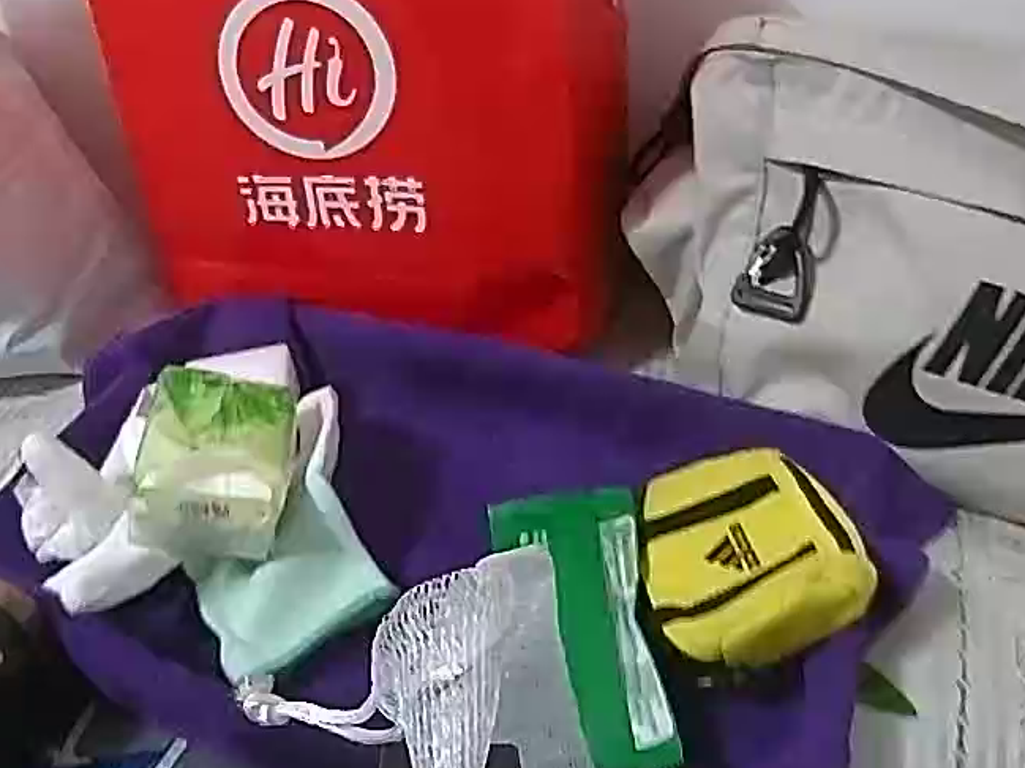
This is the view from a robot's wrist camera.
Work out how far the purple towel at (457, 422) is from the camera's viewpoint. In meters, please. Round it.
Approx. 0.44 meters
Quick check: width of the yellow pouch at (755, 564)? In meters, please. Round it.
Approx. 0.08 meters
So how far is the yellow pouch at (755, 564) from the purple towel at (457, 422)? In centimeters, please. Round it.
Approx. 16 centimeters
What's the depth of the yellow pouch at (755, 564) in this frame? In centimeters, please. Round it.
Approx. 32 centimeters
